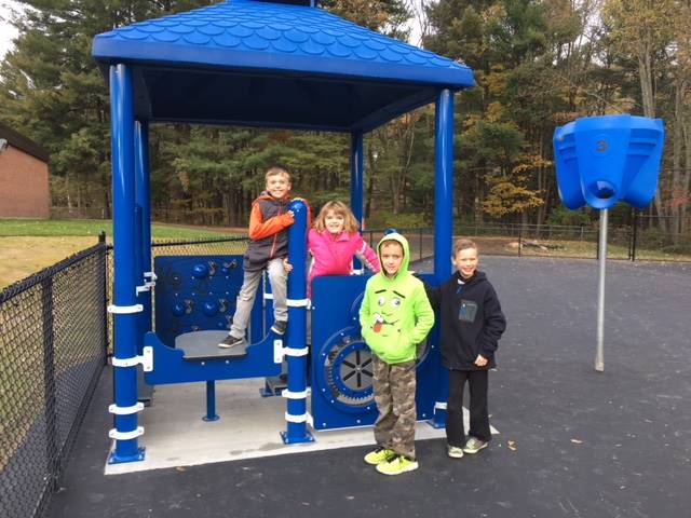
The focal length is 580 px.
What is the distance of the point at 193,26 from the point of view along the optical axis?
12.1 feet

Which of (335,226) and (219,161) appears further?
(219,161)

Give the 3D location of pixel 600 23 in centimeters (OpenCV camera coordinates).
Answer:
(1330, -1229, 3002)

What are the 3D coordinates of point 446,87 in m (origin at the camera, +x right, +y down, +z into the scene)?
(0.72, -1.23, 4.13)

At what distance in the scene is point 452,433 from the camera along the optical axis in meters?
3.82

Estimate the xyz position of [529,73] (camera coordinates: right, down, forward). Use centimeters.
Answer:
(952, -957, 2978)

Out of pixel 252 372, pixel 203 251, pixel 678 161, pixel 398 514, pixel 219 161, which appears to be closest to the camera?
pixel 398 514

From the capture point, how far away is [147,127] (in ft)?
18.5

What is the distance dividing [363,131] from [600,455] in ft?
12.9

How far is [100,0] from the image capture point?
107ft

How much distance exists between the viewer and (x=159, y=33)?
3.53 meters

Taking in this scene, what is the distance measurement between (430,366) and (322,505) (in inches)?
55.9

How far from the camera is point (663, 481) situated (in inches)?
138

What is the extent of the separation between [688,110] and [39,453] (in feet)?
100

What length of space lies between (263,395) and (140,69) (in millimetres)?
2797

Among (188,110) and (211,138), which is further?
(211,138)

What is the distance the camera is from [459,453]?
379 centimetres

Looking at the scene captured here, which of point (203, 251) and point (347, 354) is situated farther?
point (203, 251)

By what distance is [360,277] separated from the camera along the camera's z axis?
403cm

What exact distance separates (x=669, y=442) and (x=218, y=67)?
4038 mm

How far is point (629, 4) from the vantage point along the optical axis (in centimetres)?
2320

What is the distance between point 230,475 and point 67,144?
1353 inches

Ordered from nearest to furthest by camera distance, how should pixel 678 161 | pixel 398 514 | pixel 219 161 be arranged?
pixel 398 514 < pixel 678 161 < pixel 219 161
